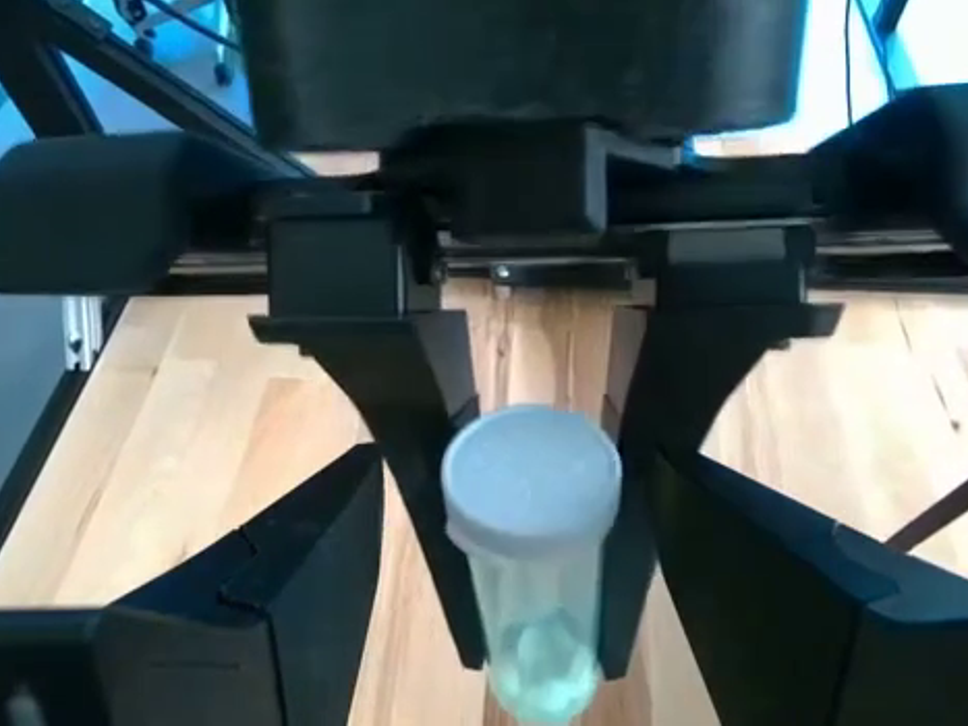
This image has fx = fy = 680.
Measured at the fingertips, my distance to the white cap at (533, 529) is 1.6cm.
